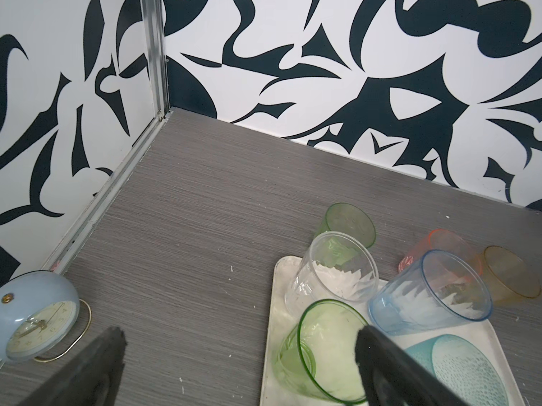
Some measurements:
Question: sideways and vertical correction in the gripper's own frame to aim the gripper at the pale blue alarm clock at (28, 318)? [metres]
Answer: Left 0.215 metres; down 0.122 metres

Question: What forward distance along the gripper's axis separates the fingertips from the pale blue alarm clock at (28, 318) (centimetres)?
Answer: 11.0 centimetres

